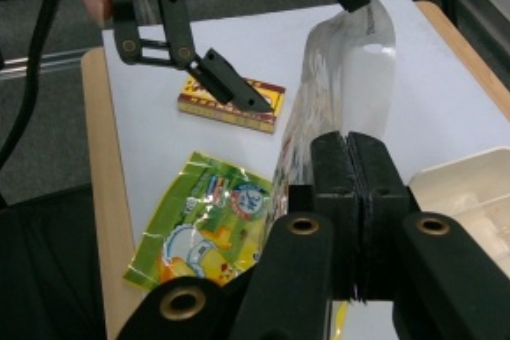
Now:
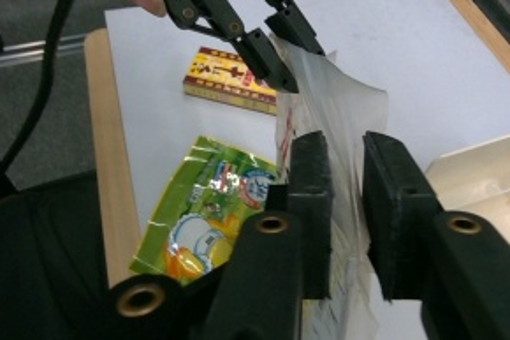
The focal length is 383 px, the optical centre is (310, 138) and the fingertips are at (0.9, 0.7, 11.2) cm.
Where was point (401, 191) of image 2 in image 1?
[374, 191]
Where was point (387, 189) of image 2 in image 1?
[362, 189]
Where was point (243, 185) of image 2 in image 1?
[234, 198]
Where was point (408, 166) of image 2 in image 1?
[385, 167]
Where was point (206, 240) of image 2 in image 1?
[199, 250]
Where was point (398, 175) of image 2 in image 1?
[373, 176]
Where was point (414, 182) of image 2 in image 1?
[388, 183]
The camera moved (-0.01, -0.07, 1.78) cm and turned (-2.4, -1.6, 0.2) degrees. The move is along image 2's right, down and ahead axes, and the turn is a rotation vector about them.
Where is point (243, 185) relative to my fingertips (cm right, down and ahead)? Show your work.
Match in image 1: (234, 198)
Lens distortion: small
With the camera's turn undone = (234, 198) rotated by (2.4, 1.6, -0.2) degrees = (246, 182)
Shift in x = 246 - 243 = 3 px, too small to triangulate
Depth by eye: about 36.9 cm
Right of the camera = (x - centre x) * depth / focal length = (243 - 310) * 36.9 / 383 = -6.5 cm
Down from the camera = (y - centre y) * depth / focal length = (185 - 138) * 36.9 / 383 = 4.5 cm
Offset = (right, down, depth) - fingertips = (-6.5, 4.5, 36.9) - (0.9, 0.7, 11.2) = (-7.4, 3.8, 25.7) cm
If I closed now, would that point be between the fingertips? no
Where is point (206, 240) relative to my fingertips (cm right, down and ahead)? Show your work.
Match in image 1: (199, 250)
Lens distortion: small
With the camera's turn undone = (199, 250) rotated by (2.4, 1.6, -0.2) degrees = (212, 232)
Shift in y = 232 - 240 = -8 px, too small to triangulate
Depth by eye: about 34.1 cm
Right of the camera = (x - centre x) * depth / focal length = (206 - 310) * 34.1 / 383 = -9.3 cm
Down from the camera = (y - centre y) * depth / focal length = (240 - 138) * 34.1 / 383 = 9.1 cm
Offset = (right, down, depth) - fingertips = (-9.3, 9.1, 34.1) - (0.9, 0.7, 11.2) = (-10.2, 8.4, 22.9) cm
If I closed now, would that point be between the fingertips? no
